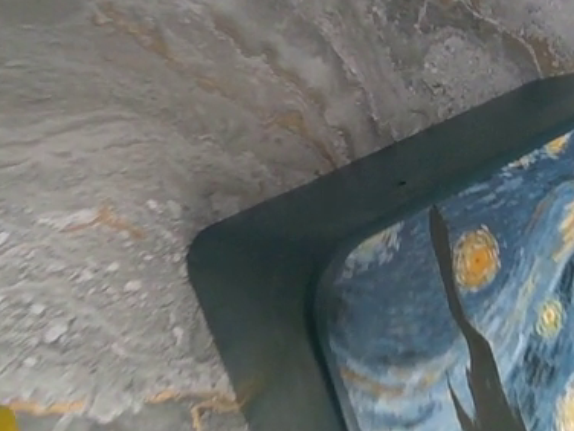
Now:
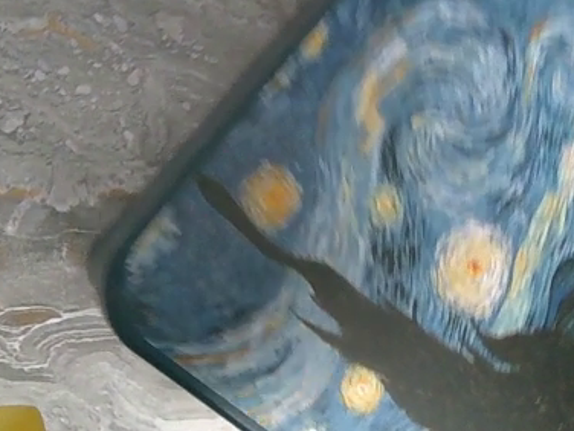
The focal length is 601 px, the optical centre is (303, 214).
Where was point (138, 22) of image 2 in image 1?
[193, 205]
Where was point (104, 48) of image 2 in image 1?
[156, 237]
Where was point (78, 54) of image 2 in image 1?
[129, 246]
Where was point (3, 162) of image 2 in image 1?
[44, 376]
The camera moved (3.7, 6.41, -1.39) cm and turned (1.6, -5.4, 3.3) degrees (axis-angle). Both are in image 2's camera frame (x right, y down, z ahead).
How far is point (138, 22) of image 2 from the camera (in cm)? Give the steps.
In image 1: (193, 205)
Lens distortion: small
Corrected for the turn = (193, 205) rotated by (-1.6, 5.4, -3.3) degrees = (251, 226)
Disparity in y = 226 - 22 = 204 px
Pixels from centre = 226 - 214 = 12 px
Depth = (focal length * move down - pixels from centre * move ahead) / disparity = (601 * 6.41 - 12 * (-1.39)) / 204 = (3852.41 - (-16.68)) / 204 = 3869.09 / 204 = 19.0 cm
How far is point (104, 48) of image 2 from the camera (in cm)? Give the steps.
In image 1: (156, 237)
Lens distortion: small
Corrected for the turn = (156, 237) rotated by (-1.6, 5.4, -3.3) degrees = (217, 260)
Disparity in y = 260 - 48 = 212 px
Pixels from centre = 260 - 214 = 46 px
Depth = (focal length * move down - pixels from centre * move ahead) / disparity = (601 * 6.41 - 46 * (-1.39)) / 212 = (3852.41 - (-63.94)) / 212 = 3916.35 / 212 = 18.5 cm
